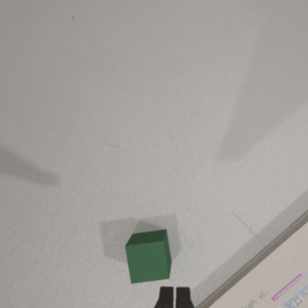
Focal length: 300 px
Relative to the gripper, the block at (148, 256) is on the left.
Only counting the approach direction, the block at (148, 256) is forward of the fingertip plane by 0.071 metres.
